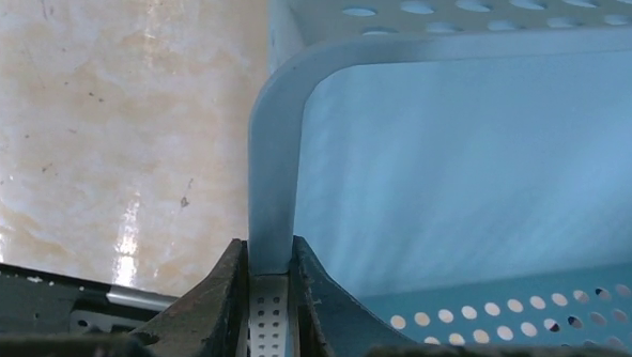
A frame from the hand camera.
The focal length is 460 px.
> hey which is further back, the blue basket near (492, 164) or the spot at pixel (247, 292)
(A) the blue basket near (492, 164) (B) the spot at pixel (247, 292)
A
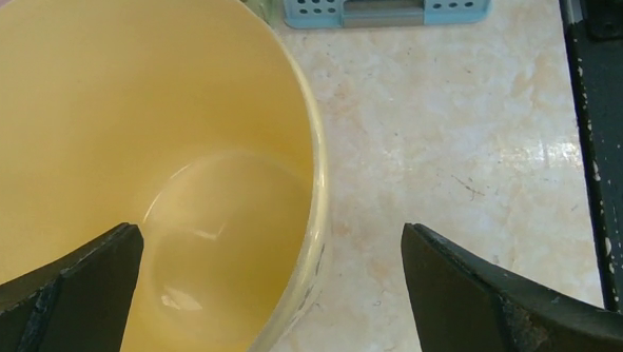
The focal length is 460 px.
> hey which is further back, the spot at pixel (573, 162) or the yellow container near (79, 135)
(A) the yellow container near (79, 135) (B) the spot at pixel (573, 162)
B
